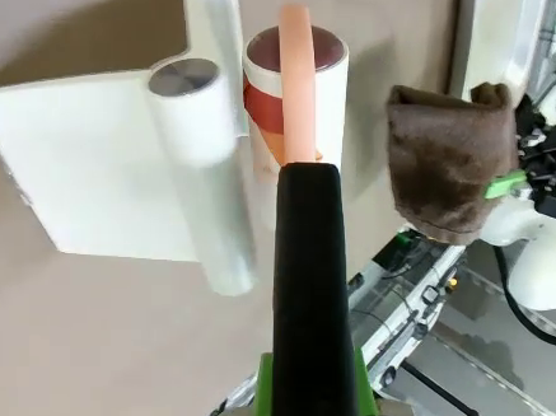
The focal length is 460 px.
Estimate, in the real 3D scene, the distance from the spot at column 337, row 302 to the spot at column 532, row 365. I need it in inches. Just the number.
137.7

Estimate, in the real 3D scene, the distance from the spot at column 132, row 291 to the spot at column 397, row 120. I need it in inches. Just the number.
9.0

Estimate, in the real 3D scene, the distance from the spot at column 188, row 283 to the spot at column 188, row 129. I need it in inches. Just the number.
8.6

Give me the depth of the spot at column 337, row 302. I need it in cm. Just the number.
11.0

